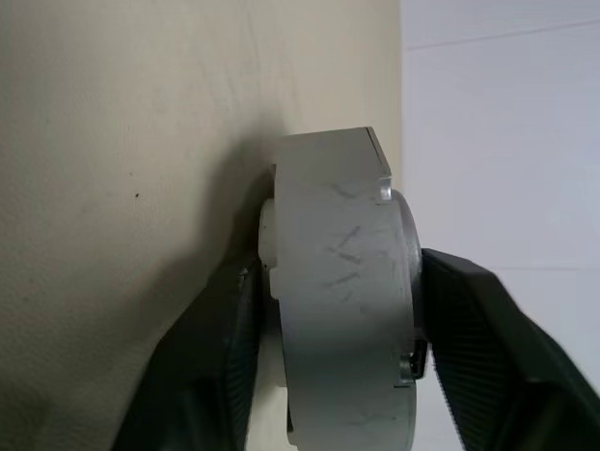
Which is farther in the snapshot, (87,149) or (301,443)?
(301,443)

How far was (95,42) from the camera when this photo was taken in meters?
0.071

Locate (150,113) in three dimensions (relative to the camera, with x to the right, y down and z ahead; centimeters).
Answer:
(-3.3, -2.5, 8.3)

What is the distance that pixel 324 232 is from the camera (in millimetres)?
82

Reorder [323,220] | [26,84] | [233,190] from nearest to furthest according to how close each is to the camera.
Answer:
[26,84] → [323,220] → [233,190]

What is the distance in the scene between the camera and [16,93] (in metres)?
0.058

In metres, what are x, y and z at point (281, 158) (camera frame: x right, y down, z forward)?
(-0.005, -0.018, 0.102)

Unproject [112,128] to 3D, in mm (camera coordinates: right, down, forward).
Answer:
(-37, -19, 74)

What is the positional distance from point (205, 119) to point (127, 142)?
2.9 centimetres

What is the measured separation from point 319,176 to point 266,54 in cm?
6.7

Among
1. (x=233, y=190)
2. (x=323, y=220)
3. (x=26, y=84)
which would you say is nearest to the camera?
(x=26, y=84)

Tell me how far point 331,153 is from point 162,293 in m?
0.055

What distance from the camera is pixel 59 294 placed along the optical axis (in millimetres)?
64

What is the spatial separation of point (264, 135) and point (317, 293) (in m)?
0.074

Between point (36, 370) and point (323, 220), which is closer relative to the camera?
point (36, 370)

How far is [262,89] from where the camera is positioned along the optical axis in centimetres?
13.3

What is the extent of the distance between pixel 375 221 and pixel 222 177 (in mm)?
47

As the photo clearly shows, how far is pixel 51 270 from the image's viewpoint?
0.063 metres

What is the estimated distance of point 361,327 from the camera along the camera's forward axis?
77mm

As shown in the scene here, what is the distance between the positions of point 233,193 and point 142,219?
0.119 feet

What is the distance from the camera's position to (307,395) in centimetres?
8.3

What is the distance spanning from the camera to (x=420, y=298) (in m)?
0.087
